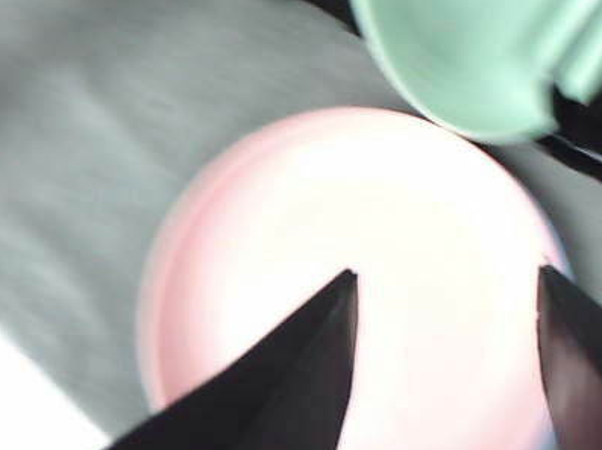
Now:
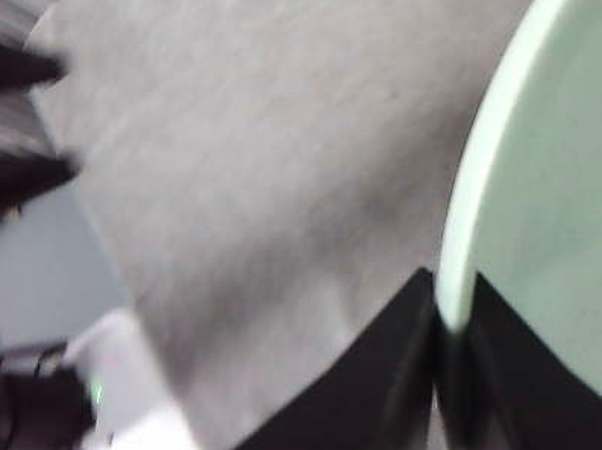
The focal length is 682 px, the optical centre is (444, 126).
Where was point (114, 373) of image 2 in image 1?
out of view
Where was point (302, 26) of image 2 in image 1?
out of view
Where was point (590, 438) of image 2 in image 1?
on the gripper
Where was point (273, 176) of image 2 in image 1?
out of view
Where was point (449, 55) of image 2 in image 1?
out of view
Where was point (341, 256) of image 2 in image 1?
[77, 44]
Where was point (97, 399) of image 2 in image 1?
out of view
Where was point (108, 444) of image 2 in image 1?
out of view
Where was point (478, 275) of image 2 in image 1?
on the gripper
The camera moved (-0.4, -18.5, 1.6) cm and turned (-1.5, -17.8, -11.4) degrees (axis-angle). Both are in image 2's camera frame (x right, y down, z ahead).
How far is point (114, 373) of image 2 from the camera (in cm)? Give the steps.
In image 1: out of view, so can't triangulate
Estimated depth ≈ 48.9 cm
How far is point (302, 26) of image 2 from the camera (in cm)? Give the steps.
In image 1: out of view, so can't triangulate
Estimated depth ≈ 54.9 cm
